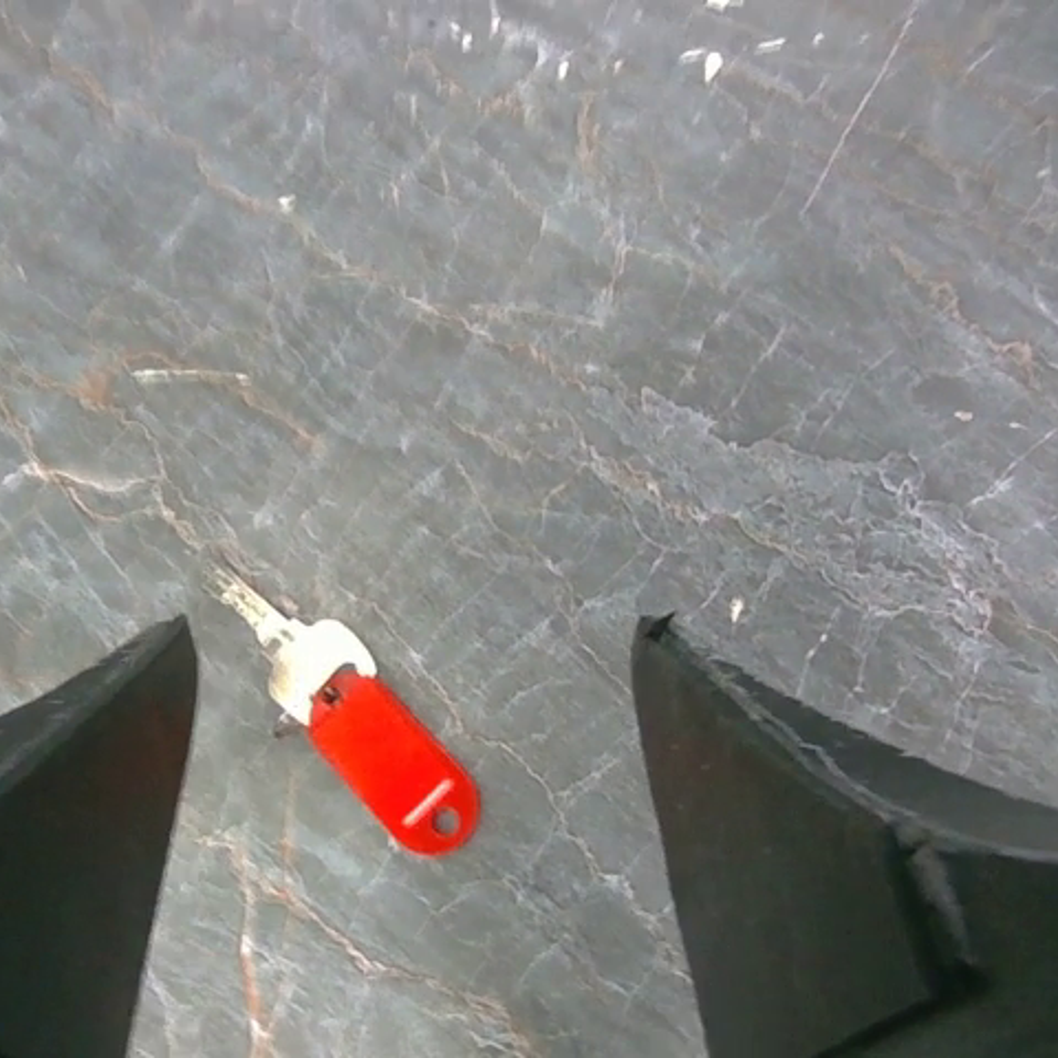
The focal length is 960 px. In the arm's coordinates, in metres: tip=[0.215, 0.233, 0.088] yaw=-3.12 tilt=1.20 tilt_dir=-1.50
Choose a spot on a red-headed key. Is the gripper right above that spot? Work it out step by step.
Red-headed key: at (411, 783)
Going straight down, the gripper lands at: (460, 707)
Error right in the picture: about -0.012 m
Error up in the picture: about -0.017 m
Picture right, in the arm's axes = (cos(yaw), sin(yaw)) = (cos(-3.12), sin(-3.12)) = (-1.000, -0.022)
Picture up, in the arm's axes = (-sin(yaw), cos(yaw)) = (0.022, -1.000)
Move = error right * picture right + error up * picture up = -0.012 * (-1.000, -0.022) + (-0.017) * (0.022, -1.000) = (0.012, 0.017) m
Goal = tip + move = (0.215, 0.233) + (0.012, 0.017) = (0.227, 0.250) m
Distance to move = sqrt(0.012^2 + 0.017^2) = 0.021 m
Lined up (within 0.02 m)? 0.021 >= 0.02, so no
